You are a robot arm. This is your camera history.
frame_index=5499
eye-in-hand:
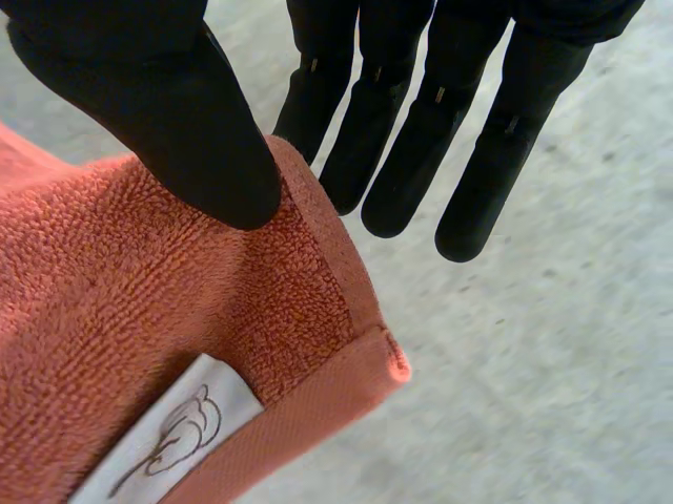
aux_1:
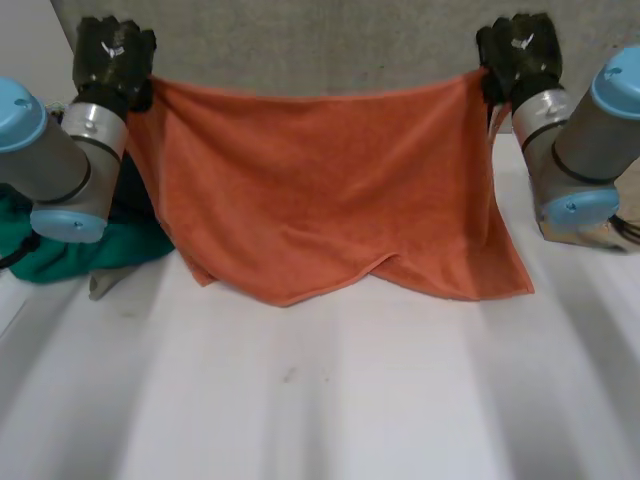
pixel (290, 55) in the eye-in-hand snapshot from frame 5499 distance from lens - 53.8 cm
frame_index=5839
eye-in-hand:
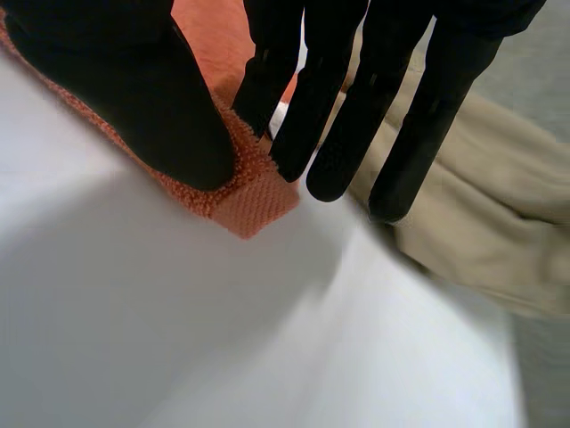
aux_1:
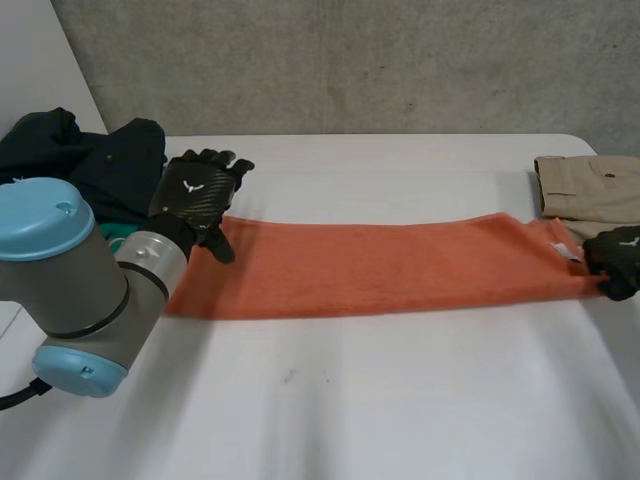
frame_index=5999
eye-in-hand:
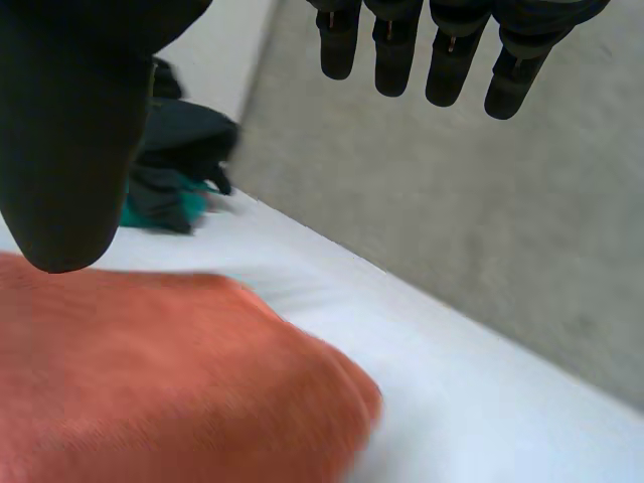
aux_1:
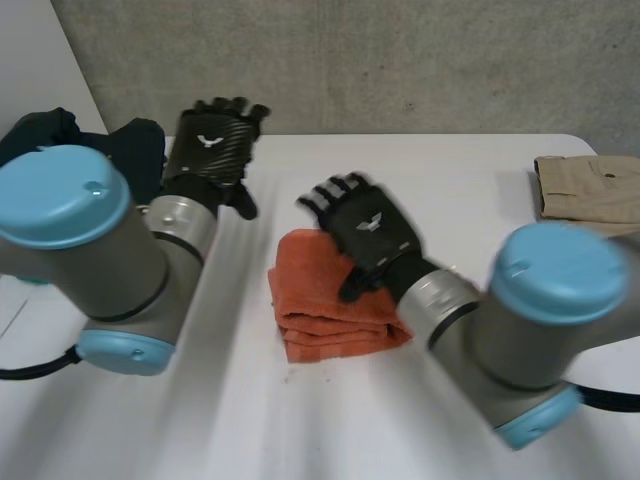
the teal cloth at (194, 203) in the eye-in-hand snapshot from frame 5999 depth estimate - 57.0 cm
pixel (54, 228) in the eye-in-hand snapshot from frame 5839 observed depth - 10.8 cm
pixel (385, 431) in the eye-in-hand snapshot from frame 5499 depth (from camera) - 44.5 cm
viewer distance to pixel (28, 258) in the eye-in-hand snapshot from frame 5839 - 9.9 cm
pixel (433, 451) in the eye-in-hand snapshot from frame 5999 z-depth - 29.1 cm
